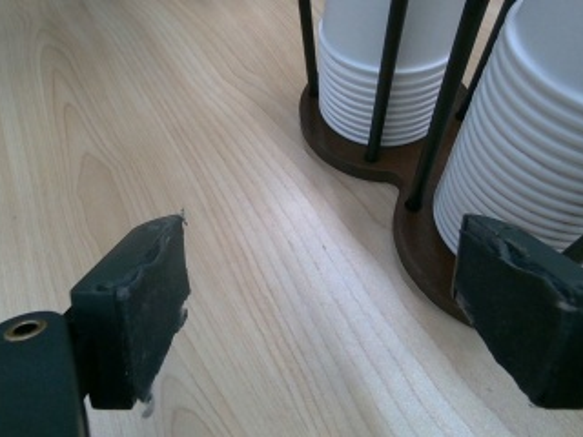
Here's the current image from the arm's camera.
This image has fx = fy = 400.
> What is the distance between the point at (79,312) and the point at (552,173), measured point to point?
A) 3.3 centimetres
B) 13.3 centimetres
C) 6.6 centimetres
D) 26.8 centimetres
B
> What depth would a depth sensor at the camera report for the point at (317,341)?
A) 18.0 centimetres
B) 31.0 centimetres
A
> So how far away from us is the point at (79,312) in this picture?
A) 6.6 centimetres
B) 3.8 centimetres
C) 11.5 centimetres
A
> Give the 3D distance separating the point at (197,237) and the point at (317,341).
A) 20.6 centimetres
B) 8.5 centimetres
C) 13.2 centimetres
B
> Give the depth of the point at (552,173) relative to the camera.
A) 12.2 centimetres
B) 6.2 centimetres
A
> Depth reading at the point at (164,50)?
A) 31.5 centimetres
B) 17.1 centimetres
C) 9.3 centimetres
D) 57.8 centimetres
A
